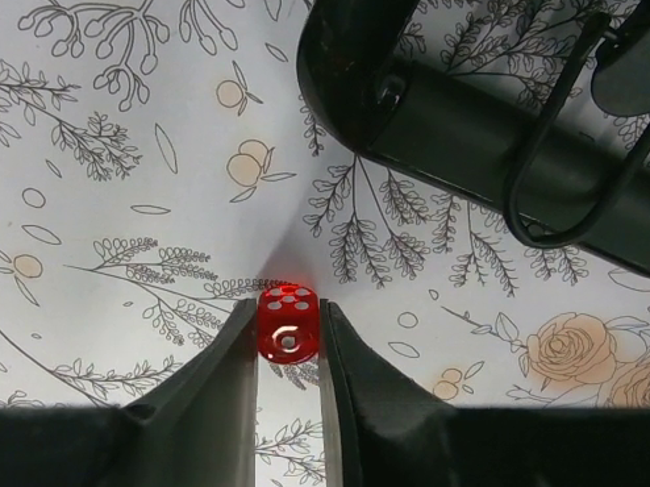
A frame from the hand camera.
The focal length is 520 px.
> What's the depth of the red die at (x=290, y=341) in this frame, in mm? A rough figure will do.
About 144 millimetres
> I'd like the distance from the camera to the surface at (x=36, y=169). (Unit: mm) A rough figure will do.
About 138 millimetres
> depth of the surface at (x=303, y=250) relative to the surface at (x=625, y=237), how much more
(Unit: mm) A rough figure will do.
About 21 millimetres
